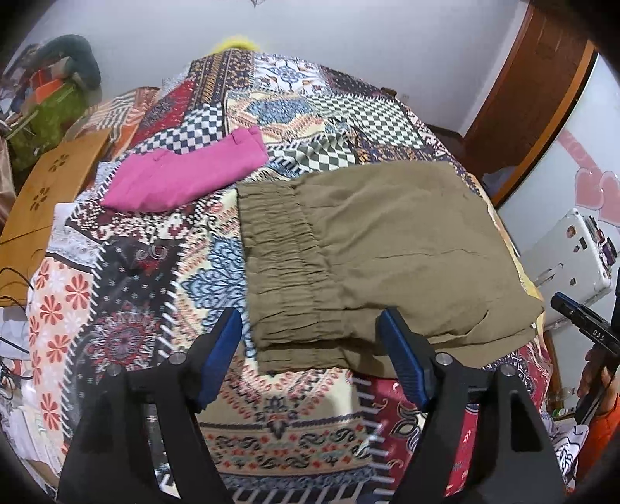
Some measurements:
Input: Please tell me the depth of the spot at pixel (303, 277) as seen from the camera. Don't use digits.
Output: One hundred fifty-five millimetres
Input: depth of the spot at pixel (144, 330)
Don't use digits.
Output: One hundred seventy-four millimetres
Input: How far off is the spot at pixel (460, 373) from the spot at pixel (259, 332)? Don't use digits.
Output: One hundred eight millimetres
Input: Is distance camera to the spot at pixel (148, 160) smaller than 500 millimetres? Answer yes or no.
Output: Yes
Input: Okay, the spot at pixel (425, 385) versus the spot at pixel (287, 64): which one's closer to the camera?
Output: The spot at pixel (425, 385)
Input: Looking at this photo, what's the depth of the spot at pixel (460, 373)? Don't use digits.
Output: Sixty-three millimetres
